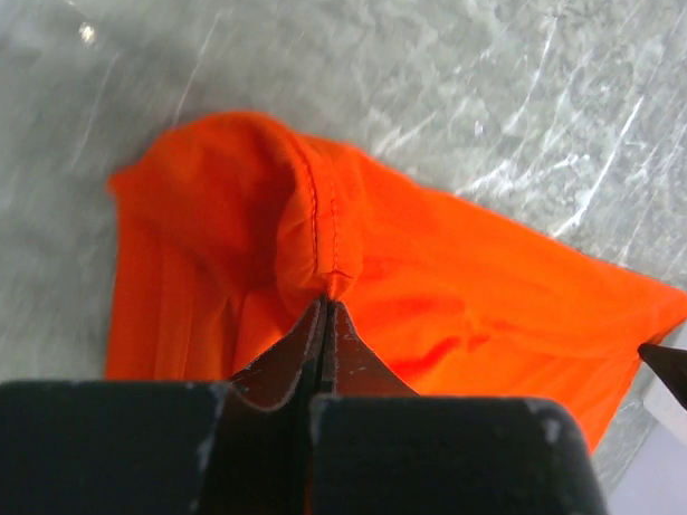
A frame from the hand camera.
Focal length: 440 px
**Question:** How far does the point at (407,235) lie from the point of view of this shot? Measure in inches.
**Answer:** 8.9 in

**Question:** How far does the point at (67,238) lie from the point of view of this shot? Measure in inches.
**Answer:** 5.7 in

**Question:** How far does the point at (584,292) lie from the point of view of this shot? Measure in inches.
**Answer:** 14.2 in

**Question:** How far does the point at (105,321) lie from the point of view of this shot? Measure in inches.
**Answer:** 6.3 in

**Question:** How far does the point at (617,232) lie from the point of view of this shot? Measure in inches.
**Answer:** 14.7 in

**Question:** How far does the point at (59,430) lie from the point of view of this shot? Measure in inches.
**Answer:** 1.3 in

